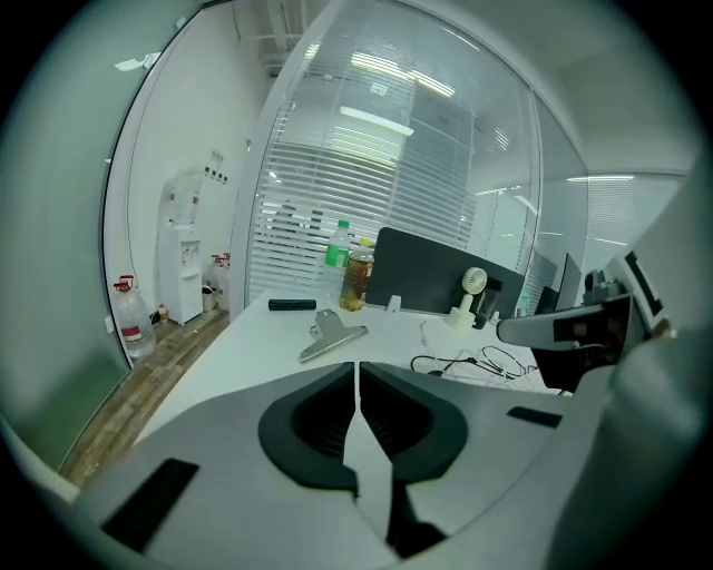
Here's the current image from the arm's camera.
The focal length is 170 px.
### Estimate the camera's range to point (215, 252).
around 1725 millimeters

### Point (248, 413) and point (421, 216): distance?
around 626 millimeters

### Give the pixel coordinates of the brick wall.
no brick wall in this image

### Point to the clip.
(331, 335)

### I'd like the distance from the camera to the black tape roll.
not in the image

